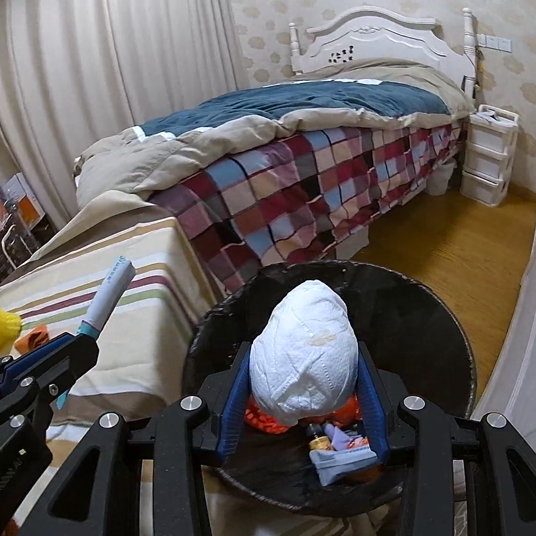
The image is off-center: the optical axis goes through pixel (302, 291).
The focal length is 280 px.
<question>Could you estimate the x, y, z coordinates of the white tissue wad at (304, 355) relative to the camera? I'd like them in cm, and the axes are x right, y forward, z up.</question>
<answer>[0.0, 9.3, -2.5]</answer>
